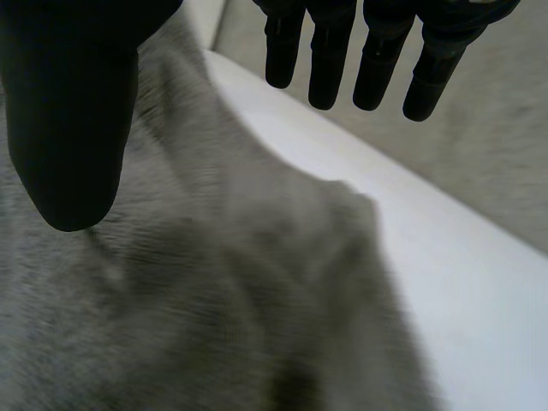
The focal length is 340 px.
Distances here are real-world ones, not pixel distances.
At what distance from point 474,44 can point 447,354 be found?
470 mm

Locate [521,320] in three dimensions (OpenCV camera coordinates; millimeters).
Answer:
(200, 95, 267)

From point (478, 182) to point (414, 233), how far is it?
245 mm

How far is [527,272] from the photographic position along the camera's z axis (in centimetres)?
37.3

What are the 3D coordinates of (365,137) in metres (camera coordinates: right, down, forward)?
(0.172, -0.119, 0.615)

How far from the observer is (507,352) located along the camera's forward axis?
223 mm

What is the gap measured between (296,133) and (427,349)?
0.344 metres

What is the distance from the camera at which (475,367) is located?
19.7 centimetres

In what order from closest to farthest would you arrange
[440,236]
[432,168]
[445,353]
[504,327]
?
[445,353], [504,327], [440,236], [432,168]

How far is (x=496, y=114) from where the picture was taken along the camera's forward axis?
0.478 metres

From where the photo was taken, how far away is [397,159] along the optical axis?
580 millimetres

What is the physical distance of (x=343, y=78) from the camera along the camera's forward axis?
2.058ft

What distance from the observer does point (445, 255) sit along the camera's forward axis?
0.318 meters

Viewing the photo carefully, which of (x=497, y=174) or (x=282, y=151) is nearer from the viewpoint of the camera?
(x=282, y=151)

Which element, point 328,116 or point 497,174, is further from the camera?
point 328,116

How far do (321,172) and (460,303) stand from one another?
0.617ft

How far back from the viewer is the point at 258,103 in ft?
1.786

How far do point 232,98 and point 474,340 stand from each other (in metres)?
0.423

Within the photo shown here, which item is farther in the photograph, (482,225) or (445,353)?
(482,225)

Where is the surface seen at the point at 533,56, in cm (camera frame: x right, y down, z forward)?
(34.9, -19.3, 44.3)

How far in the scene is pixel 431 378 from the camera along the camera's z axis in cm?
17.6

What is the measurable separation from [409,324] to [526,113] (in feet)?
1.347

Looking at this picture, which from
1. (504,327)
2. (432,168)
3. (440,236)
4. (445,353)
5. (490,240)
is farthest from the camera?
(432,168)
